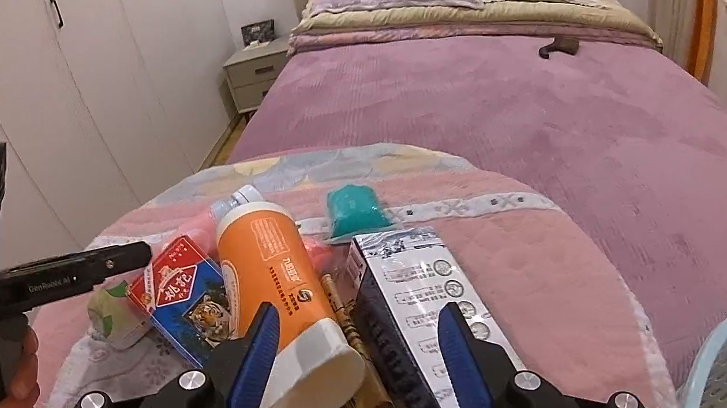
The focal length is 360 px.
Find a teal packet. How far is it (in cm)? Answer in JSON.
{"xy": [354, 210], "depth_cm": 24.6}
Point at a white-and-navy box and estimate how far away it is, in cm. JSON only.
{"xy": [420, 319], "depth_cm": 16.6}
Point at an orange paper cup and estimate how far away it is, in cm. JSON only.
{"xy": [281, 289], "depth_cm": 14.8}
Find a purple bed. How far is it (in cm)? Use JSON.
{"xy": [535, 94], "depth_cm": 79.6}
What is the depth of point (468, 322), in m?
0.169
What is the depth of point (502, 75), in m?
0.904
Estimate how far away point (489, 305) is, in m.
0.211
